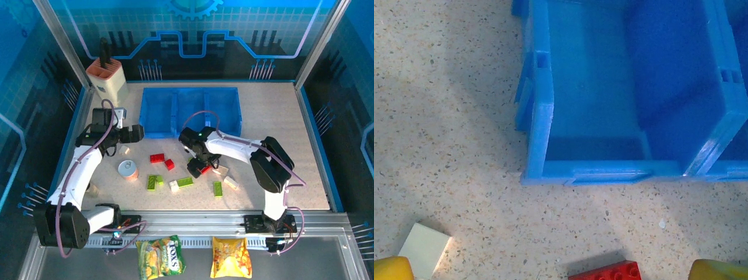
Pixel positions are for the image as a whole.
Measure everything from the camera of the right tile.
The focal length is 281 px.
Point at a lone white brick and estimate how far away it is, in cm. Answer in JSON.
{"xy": [423, 249], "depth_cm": 22.6}
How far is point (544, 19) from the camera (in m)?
0.19
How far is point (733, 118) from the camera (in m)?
0.21
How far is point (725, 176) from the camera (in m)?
0.28
